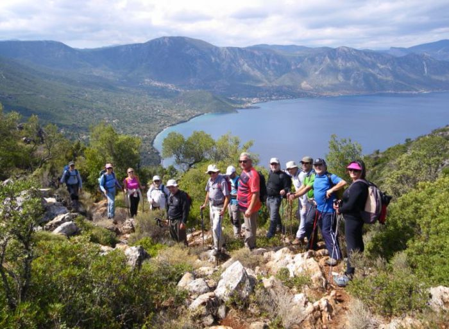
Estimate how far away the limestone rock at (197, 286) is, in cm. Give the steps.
Edge pixels: (188, 291), (207, 282)
Real size: about 29.1 cm
Size in the image = sqrt((207 - 188)^2 + (291 - 282)^2) = 21 px
Focal length: about 290 px
Distance = focal length * real size / size in the image = 290 * 29.1 / 21 = 401.9 cm
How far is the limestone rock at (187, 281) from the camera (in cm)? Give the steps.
Edge pixels: (177, 286), (192, 273)
Real size: about 29.8 cm
Size in the image = sqrt((192 - 177)^2 + (286 - 273)^2) = 20 px
Distance = focal length * real size / size in the image = 290 * 29.8 / 20 = 432.1 cm
